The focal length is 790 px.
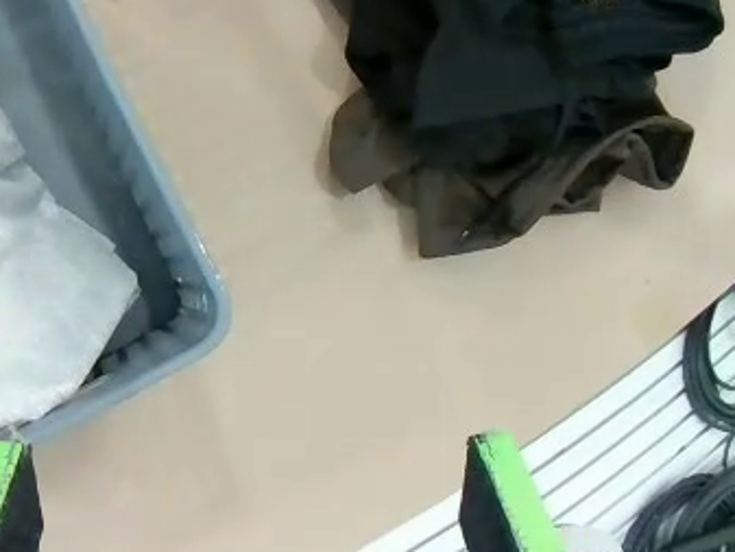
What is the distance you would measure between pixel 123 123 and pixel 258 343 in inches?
7.59

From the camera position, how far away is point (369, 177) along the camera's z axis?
0.507 meters

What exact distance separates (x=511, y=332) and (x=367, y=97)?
200 millimetres

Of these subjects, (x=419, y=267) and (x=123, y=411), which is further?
(x=419, y=267)

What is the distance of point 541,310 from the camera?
0.583 metres

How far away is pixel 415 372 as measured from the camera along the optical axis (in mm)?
550

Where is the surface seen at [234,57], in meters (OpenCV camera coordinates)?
(-0.087, -0.146, 0.509)

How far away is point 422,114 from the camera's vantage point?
0.455 m

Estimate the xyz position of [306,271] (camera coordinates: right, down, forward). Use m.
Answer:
(-0.040, -0.003, 0.524)

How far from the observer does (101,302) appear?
1.347 ft

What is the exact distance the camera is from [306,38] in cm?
52.5

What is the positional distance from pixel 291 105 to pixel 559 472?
0.459 metres

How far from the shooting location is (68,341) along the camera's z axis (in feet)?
1.268

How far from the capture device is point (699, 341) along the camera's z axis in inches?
31.45

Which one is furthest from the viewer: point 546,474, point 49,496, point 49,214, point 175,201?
point 546,474

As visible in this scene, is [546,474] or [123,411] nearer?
[123,411]

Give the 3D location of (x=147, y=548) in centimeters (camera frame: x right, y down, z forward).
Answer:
(-14.0, 18.4, 48.9)

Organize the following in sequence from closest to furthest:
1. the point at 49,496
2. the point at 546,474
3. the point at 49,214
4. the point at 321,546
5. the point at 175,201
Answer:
the point at 175,201 < the point at 49,214 < the point at 49,496 < the point at 321,546 < the point at 546,474

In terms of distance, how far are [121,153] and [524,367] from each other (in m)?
0.326

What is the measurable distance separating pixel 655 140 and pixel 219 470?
0.397 m

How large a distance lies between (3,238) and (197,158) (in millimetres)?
164

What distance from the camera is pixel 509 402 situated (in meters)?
0.574
